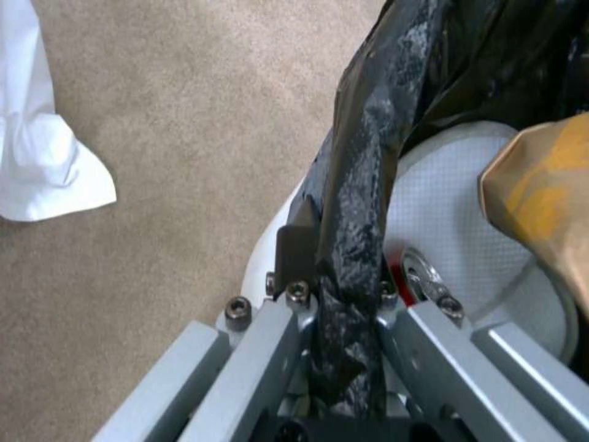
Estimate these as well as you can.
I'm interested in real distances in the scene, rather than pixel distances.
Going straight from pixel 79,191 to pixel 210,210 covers 18.0 centimetres.
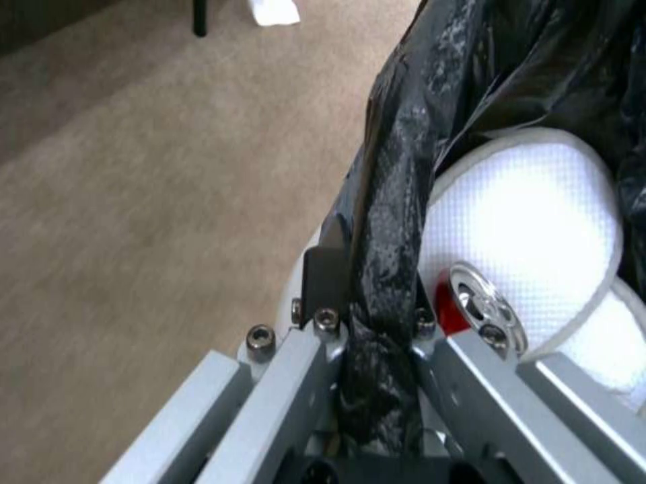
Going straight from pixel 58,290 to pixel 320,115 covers 46.5 centimetres.
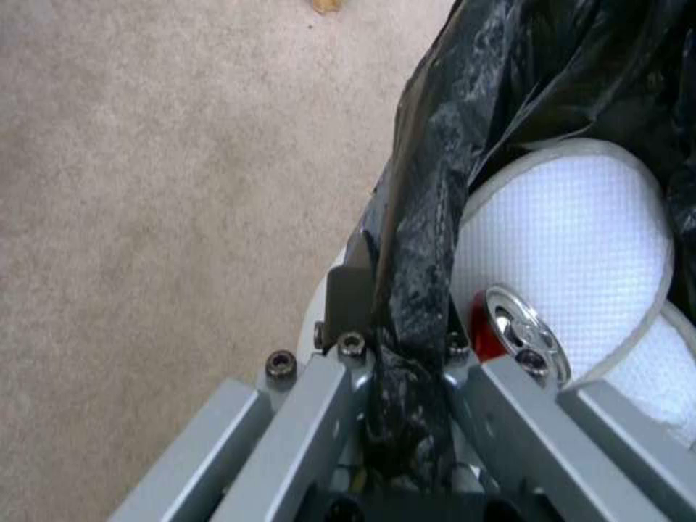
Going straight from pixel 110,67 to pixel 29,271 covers 25.2 centimetres.
